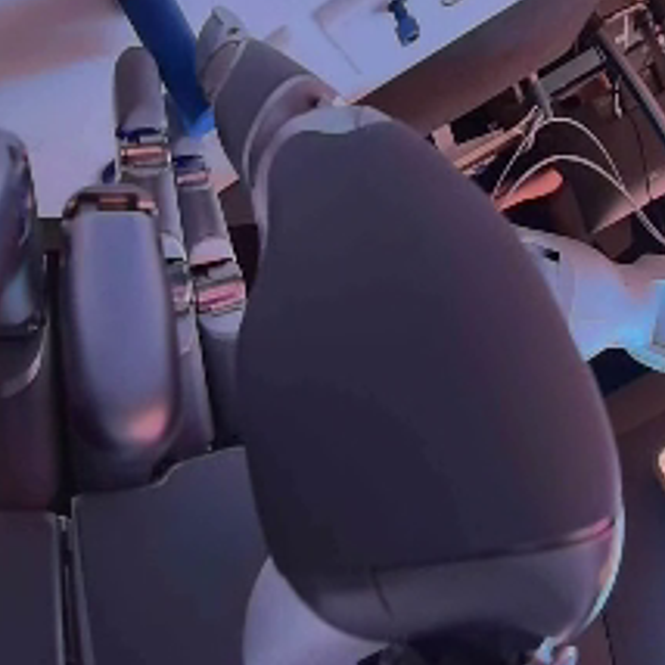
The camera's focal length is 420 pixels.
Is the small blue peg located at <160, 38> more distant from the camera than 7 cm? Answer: yes
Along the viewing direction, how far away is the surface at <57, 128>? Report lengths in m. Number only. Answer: 0.171
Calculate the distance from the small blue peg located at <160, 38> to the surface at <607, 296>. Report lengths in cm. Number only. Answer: 43.6
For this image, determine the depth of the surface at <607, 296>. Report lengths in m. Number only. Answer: 0.382
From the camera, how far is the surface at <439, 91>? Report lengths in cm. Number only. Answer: 44.9
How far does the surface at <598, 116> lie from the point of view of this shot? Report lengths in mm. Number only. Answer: 1301
